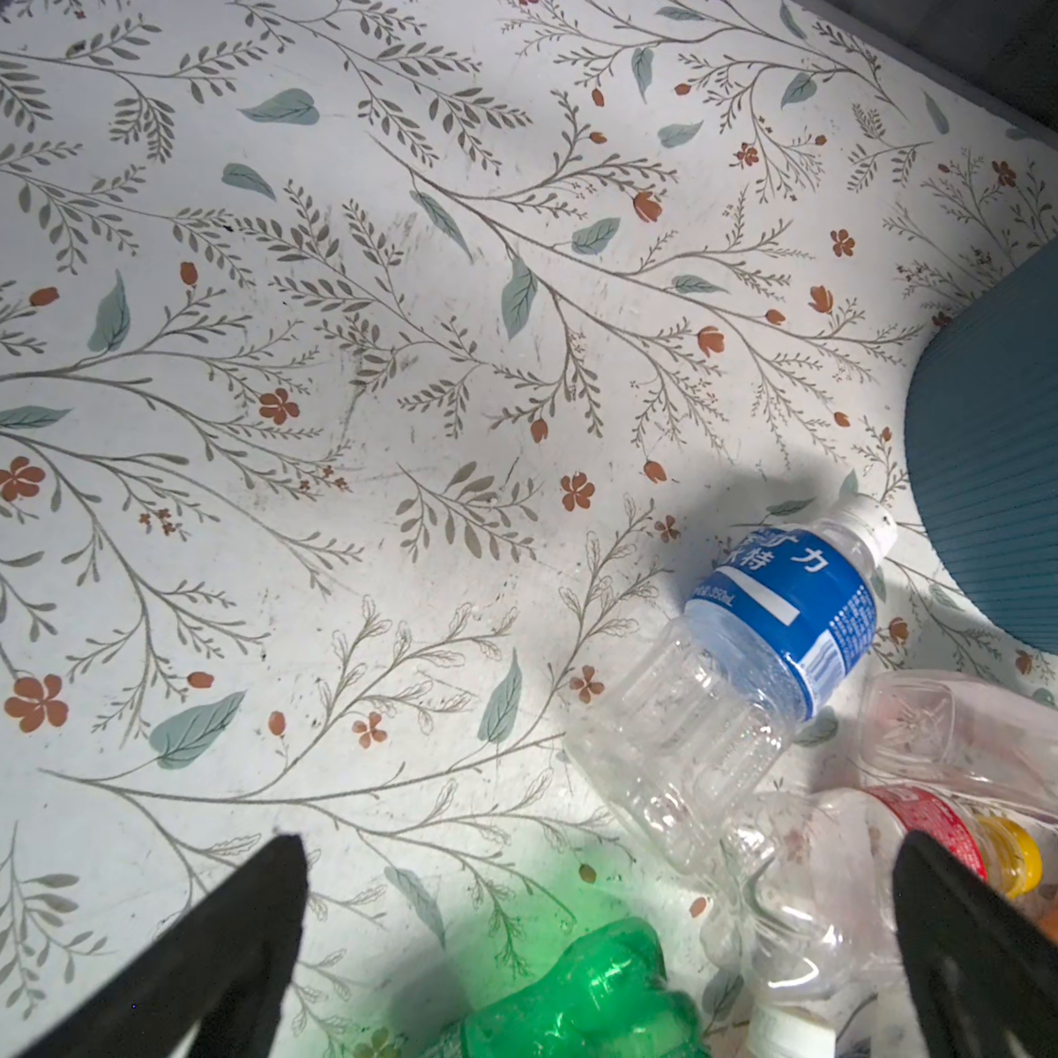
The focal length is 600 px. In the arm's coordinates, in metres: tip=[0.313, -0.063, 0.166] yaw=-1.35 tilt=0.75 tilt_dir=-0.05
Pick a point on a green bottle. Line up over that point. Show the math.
Green bottle: at (599, 1008)
Spot straight below the gripper: (496, 766)
Gap right in the image ≈ 0.032 m
Gap up in the image ≈ -0.068 m
Image right, in the arm's axes = (cos(yaw), sin(yaw)) = (cos(-1.35), sin(-1.35)) = (0.219, -0.976)
Image up, in the arm's axes = (-sin(yaw), cos(yaw)) = (0.976, 0.219)
Move = gap right * image right + gap up * image up = 0.032 * (0.219, -0.976) + (-0.068) * (0.976, 0.219) = (-0.059, -0.046) m
Target = tip + move = (0.313, -0.063) + (-0.059, -0.046) = (0.254, -0.109) m
Length of the move = sqrt((-0.059)^2 + (-0.046)^2) = 0.075 m
Lined up already (within 0.02 m)? 0.075 >= 0.02, so no
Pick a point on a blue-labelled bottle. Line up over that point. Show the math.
Blue-labelled bottle: at (751, 666)
Spot straight below the gripper: (496, 766)
Gap right in the image ≈ 0.081 m
Gap up in the image ≈ 0.034 m
Image right, in the arm's axes = (cos(yaw), sin(yaw)) = (cos(-1.35), sin(-1.35)) = (0.219, -0.976)
Image up, in the arm's axes = (-sin(yaw), cos(yaw)) = (0.976, 0.219)
Move = gap right * image right + gap up * image up = 0.081 * (0.219, -0.976) + 0.034 * (0.976, 0.219) = (0.051, -0.072) m
Target = tip + move = (0.313, -0.063) + (0.051, -0.072) = (0.364, -0.135) m
Length of the move = sqrt(0.051^2 + (-0.072)^2) = 0.088 m
Lined up already (within 0.02 m)? 0.088 >= 0.02, so no
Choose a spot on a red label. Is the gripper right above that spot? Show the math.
Red label: at (922, 809)
Spot straight below the gripper: (496, 766)
Gap right in the image ≈ 0.162 m
Gap up in the image ≈ -0.017 m
Image right, in the arm's axes = (cos(yaw), sin(yaw)) = (cos(-1.35), sin(-1.35)) = (0.219, -0.976)
Image up, in the arm's axes = (-sin(yaw), cos(yaw)) = (0.976, 0.219)
Move = gap right * image right + gap up * image up = 0.162 * (0.219, -0.976) + (-0.017) * (0.976, 0.219) = (0.019, -0.162) m
Target = tip + move = (0.313, -0.063) + (0.019, -0.162) = (0.332, -0.225) m
Length of the move = sqrt(0.019^2 + (-0.162)^2) = 0.163 m
Lined up (within 0.02 m)? 0.163 >= 0.02, so no
